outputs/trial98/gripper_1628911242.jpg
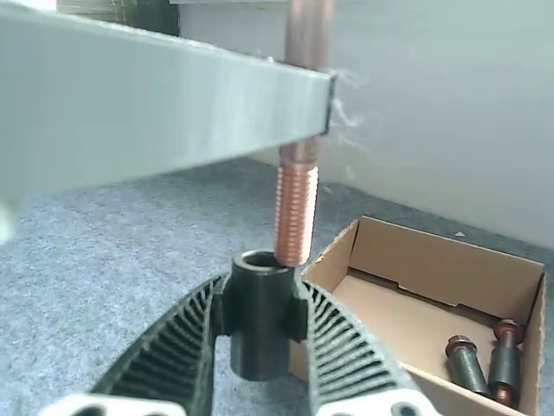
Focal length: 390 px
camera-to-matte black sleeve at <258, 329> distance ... 0.107m
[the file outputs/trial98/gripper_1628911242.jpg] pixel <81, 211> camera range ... 0.502m
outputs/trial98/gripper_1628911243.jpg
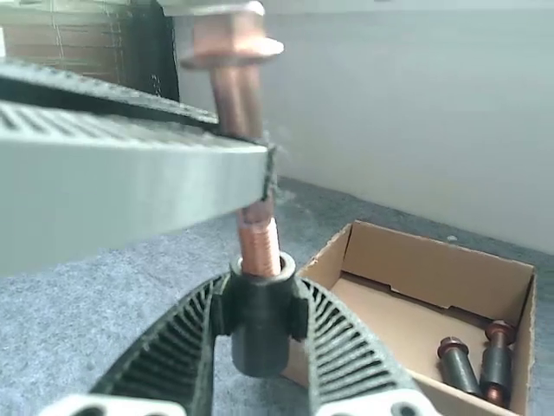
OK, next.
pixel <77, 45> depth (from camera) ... 0.599m
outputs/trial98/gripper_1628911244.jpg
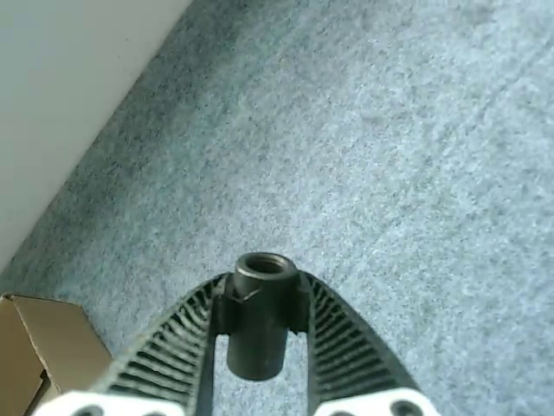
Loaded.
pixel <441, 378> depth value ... 0.159m
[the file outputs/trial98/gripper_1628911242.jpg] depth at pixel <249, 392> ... 0.257m
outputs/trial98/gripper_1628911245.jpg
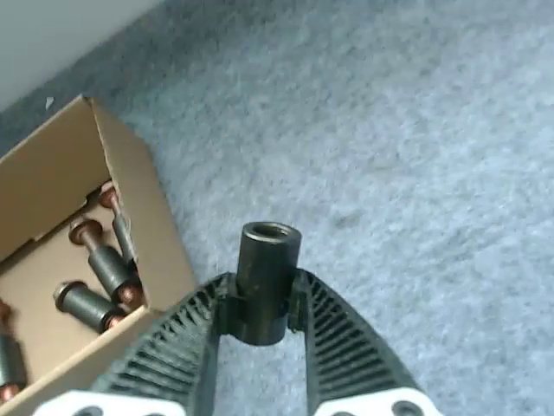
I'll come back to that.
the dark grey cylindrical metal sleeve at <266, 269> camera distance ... 0.112m
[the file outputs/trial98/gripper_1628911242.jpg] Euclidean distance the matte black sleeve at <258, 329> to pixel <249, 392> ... 0.175m
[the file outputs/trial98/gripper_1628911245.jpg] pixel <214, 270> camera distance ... 0.221m
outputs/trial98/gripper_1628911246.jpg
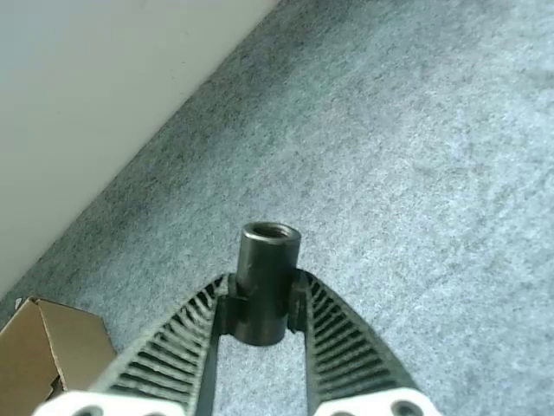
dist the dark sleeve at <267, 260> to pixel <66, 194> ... 0.350m
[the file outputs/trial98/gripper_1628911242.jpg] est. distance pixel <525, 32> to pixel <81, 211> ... 0.537m
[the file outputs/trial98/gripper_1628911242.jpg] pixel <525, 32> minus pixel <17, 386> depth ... 0.114m
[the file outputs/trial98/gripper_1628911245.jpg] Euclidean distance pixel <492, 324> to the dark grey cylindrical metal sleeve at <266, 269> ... 0.106m
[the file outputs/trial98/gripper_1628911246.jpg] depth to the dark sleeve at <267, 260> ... 0.113m
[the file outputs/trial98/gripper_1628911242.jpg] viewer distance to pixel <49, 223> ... 0.471m
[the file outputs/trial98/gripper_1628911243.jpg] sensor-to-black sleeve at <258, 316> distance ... 0.104m
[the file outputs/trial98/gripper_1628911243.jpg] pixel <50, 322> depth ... 0.321m
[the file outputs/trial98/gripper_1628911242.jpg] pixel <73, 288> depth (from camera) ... 0.358m
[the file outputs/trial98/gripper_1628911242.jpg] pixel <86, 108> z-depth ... 0.041m
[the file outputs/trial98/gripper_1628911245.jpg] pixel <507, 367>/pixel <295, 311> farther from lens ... Pixel <507, 367>
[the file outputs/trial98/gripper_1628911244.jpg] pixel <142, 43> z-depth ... 0.374m
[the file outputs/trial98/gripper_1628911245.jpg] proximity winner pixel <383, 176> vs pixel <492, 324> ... Pixel <492, 324>
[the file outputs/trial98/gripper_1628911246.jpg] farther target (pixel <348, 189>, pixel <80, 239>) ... Pixel <80, 239>
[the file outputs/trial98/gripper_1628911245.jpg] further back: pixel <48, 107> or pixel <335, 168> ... Pixel <48, 107>
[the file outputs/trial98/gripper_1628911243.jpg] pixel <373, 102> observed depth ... 0.498m
